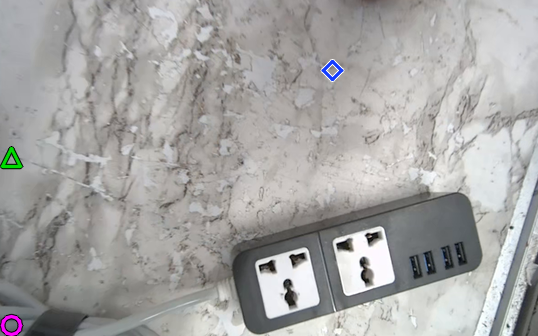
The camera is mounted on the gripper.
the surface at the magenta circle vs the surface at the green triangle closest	The surface at the magenta circle.
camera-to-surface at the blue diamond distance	9.1in.
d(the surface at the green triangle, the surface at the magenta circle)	3.9in.
